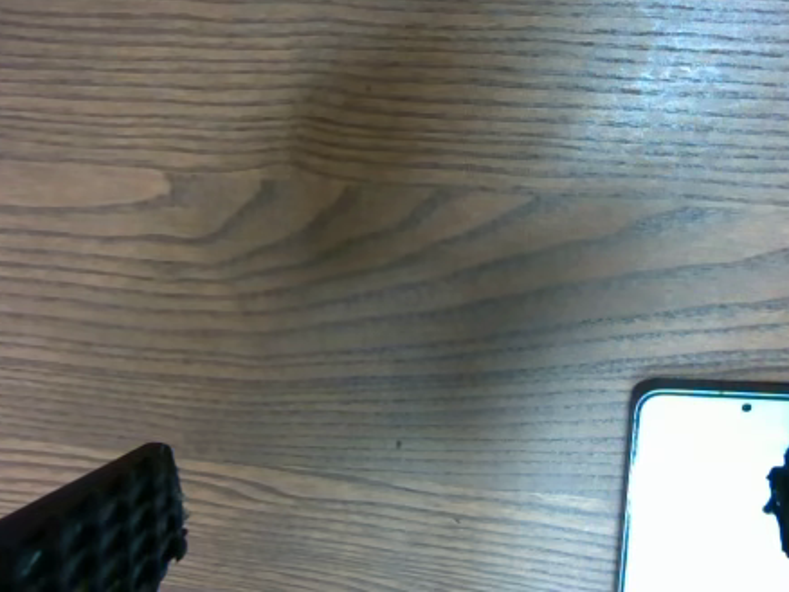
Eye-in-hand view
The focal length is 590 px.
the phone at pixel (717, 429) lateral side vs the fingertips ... Right
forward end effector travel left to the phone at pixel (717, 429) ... 0.094 metres
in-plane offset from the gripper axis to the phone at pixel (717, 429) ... 0.093 metres to the right / 0.073 metres down
